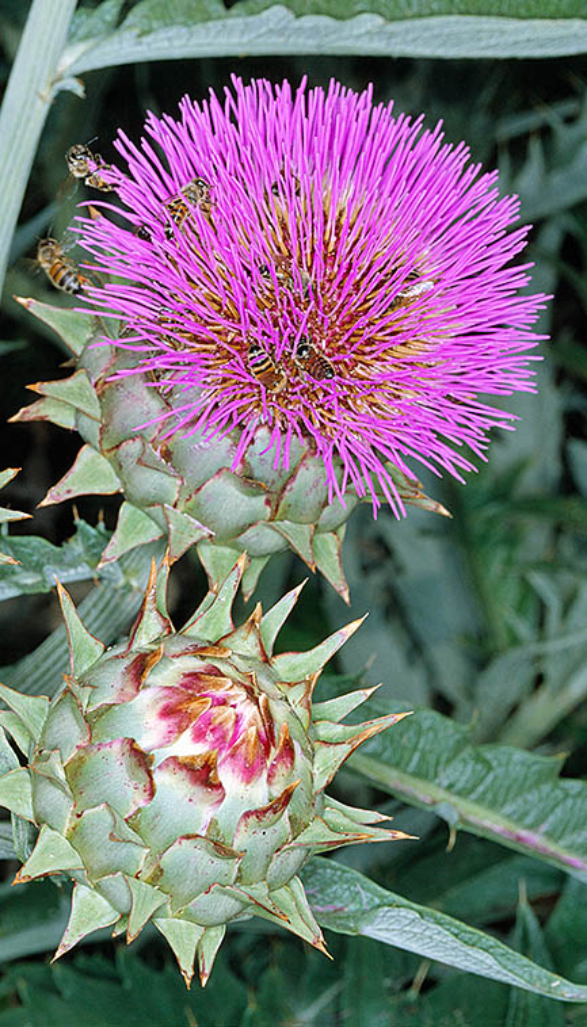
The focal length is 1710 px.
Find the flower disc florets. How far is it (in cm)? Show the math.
Position in the image: (317, 283)
Edge pixels: (102, 170), (529, 389)
Apparent size = √((529 − 102)² + (389 − 170)²) = 480 px
Physical size ≈ 8.9 cm
Distance from the camera = focal length × physical size / apparent size = 1710 × 8.9 / 480 = 31.7 cm
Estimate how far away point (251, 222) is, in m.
0.314
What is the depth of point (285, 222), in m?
0.321
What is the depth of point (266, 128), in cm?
31.9
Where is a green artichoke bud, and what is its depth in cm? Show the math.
Position in the image: (191, 470)
Edge pixels: (33, 385), (342, 568)
Apparent size = √((342 − 33)² + (568 − 385)²) = 359 px
Physical size ≈ 6.5 cm
Distance from the camera = focal length × physical size / apparent size = 1710 × 6.5 / 359 = 31.0 cm
